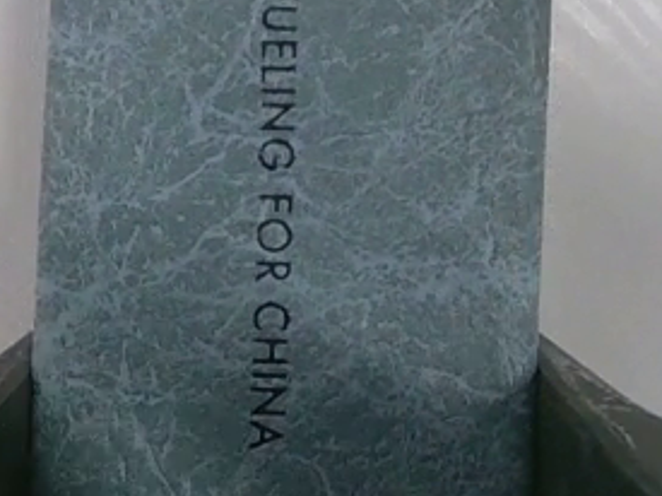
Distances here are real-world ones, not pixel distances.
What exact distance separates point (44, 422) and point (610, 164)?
10.4cm

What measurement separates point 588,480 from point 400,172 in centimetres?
4.2

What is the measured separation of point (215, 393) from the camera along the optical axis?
115 mm

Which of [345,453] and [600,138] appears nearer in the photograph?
[345,453]

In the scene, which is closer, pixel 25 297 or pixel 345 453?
pixel 345 453

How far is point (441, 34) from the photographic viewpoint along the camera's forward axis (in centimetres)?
11.9

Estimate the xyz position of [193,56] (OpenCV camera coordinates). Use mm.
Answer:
(-17, -24, 116)

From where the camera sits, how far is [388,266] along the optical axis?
0.386ft

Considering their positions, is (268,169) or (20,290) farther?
(20,290)

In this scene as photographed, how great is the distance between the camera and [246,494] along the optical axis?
11.5 cm

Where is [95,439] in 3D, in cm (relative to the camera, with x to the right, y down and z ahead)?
(-2.9, 2.3, 11.4)

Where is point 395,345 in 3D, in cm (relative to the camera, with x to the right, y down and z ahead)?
(0.8, 1.2, 11.7)

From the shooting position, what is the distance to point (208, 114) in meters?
0.116

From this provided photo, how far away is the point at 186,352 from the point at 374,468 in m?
0.027

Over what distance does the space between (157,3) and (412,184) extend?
3.9 centimetres

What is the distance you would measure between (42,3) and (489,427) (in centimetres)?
9.4

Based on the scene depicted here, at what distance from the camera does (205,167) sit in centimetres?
11.6

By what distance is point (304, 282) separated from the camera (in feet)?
0.382

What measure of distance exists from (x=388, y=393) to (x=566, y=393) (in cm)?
2.1

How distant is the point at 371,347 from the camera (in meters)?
0.117

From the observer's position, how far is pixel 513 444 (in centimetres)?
11.9
